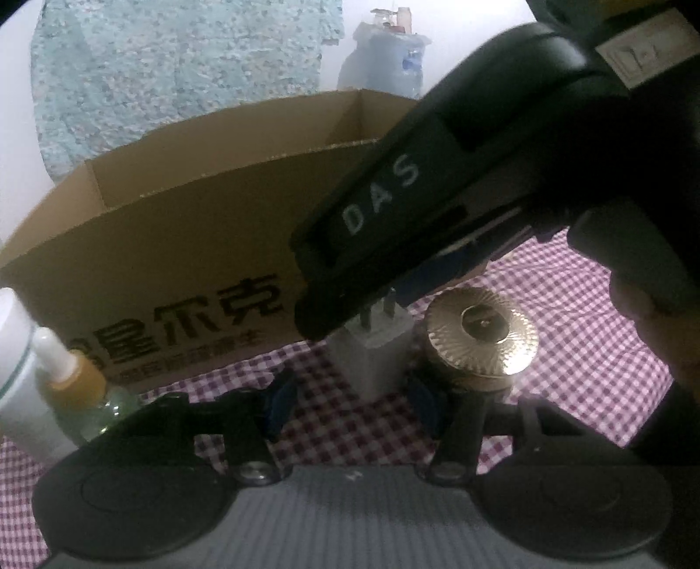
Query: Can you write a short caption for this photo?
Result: A black device marked "DAS" reaches over a cluttered table in front of a cardboard box.
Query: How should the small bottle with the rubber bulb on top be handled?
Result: Hold it by its body and keep it upright, without squeezing the rubber bulb.
Query: Estimate the depth separation of point column 114, row 191 relative to the charger located at column 371, row 353. Give it in centimeters. Digits only.
Result: 13.0
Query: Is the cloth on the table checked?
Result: Yes, the cloth has a checked pattern.
Query: Distance, point column 355, row 44 to point column 302, row 420 (centimeters)? Digits only.
Result: 159.0
Query: Straight-line distance, the point located at column 481, row 332 to the charger located at column 371, row 353 (centimeters)? Digits only.
Result: 5.5
